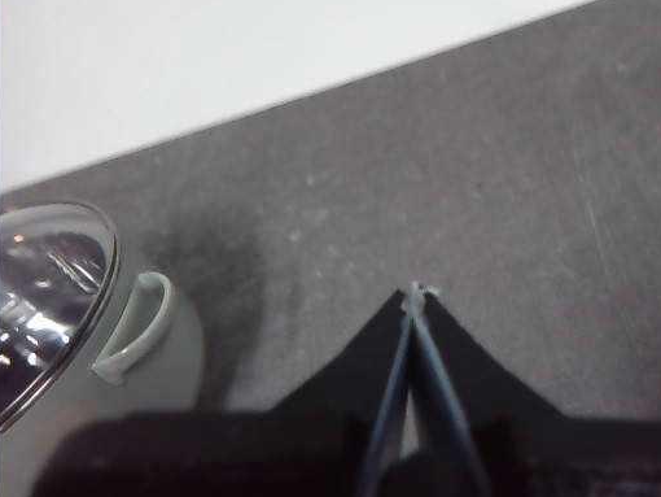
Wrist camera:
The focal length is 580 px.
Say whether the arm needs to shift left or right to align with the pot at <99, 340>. Left, I think.
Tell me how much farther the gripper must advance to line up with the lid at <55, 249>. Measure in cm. 30.4 cm along the approach axis.
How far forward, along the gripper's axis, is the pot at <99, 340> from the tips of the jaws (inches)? 7.2 in ahead.
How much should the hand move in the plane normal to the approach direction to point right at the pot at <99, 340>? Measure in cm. Go 19.2 cm left and 14.0 cm down.
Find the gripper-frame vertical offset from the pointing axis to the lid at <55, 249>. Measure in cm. Move the gripper 14.1 cm down.
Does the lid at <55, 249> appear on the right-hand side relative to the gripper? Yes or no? No
